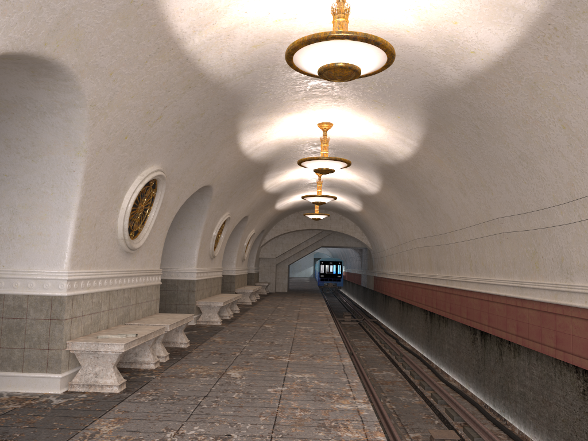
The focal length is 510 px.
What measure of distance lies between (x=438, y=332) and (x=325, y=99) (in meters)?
7.02

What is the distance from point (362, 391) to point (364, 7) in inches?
160

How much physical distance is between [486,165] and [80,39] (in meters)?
5.67

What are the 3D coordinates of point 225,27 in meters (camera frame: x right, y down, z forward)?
(-0.69, -1.96, 5.16)

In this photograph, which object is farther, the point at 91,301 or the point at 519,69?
the point at 91,301

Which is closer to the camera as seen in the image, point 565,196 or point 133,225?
point 565,196

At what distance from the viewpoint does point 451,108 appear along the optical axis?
6.91m

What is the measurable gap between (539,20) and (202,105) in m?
4.02

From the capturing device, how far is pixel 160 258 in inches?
333

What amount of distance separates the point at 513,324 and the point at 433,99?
359cm

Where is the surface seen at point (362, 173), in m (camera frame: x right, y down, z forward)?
(1.80, -1.23, 13.39)

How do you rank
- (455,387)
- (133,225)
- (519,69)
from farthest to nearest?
(455,387), (133,225), (519,69)

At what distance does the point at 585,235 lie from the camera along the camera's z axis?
221 inches

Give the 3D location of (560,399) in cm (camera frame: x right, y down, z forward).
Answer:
(335, 226, 640)

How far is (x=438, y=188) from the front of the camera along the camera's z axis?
9.98 metres

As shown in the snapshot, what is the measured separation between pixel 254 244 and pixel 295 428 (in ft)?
61.9

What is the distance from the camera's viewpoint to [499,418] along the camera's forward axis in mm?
8235

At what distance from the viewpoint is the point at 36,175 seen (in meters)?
5.16

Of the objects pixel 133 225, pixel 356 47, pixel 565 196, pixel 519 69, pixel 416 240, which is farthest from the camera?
pixel 416 240

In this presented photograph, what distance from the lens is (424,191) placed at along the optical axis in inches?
432

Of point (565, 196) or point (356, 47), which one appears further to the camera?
point (565, 196)

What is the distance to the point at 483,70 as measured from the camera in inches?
220

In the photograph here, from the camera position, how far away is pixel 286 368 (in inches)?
262
